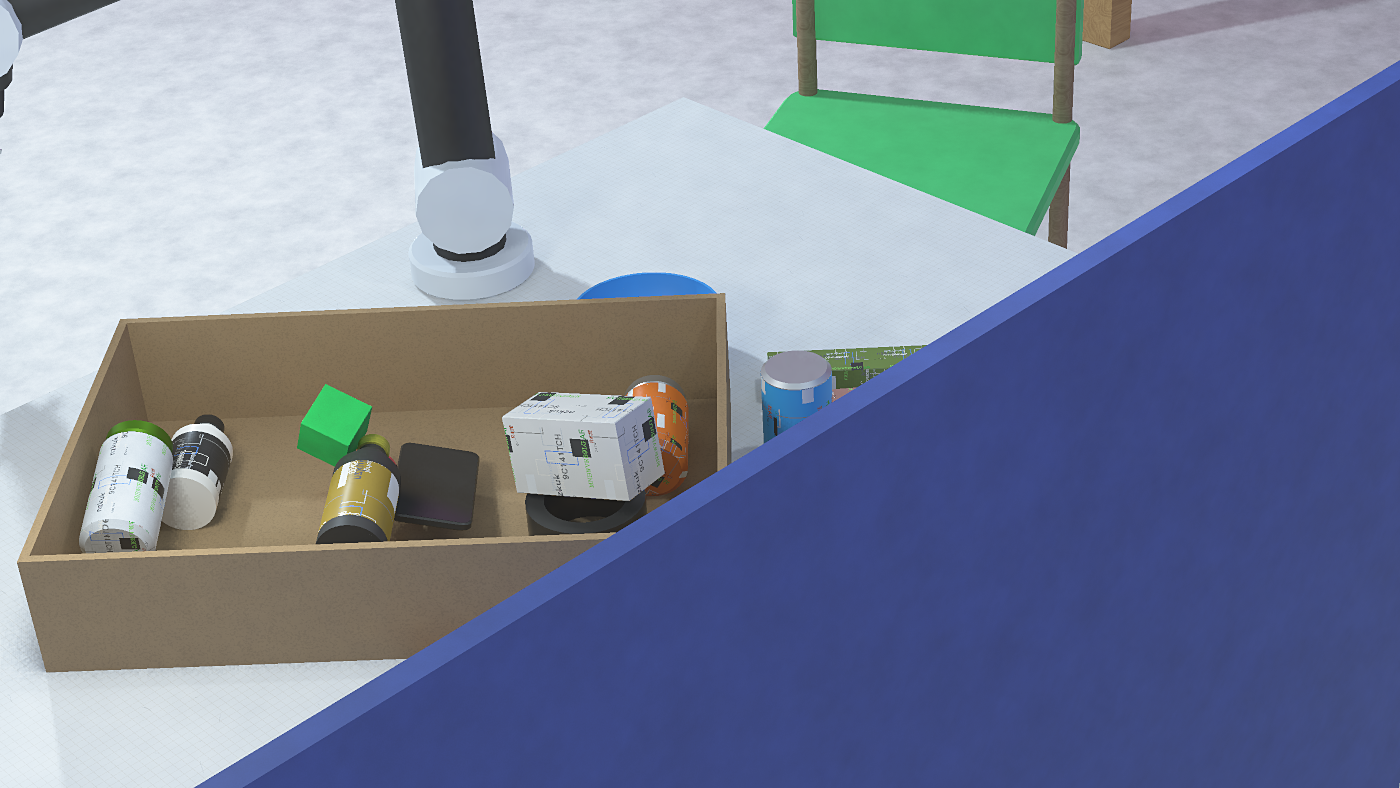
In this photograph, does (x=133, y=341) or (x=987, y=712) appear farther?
(x=133, y=341)

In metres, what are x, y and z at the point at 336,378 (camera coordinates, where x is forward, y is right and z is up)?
(2.283, -0.364, 0.016)

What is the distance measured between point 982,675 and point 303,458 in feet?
2.584

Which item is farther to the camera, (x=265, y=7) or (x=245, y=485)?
(x=265, y=7)

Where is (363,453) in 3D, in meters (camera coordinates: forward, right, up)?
(2.034, -0.301, -0.053)

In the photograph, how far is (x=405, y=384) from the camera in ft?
7.500

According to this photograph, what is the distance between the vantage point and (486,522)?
2134mm

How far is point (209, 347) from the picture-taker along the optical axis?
226.3 centimetres

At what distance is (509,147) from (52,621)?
244.5 cm

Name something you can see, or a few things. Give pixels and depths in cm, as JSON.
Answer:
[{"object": "bottle", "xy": [361, 495], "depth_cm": 198.0}, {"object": "box", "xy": [584, 445], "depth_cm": 201.5}]

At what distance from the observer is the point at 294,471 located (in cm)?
222.2

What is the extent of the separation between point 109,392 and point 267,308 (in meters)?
0.345

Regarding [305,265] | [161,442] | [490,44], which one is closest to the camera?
[161,442]

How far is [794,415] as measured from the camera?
6.896ft

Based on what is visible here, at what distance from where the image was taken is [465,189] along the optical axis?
2.427 meters

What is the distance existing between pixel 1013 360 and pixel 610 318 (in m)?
0.687

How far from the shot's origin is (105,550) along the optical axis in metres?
2.018

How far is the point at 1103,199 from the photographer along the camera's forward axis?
157.68 inches
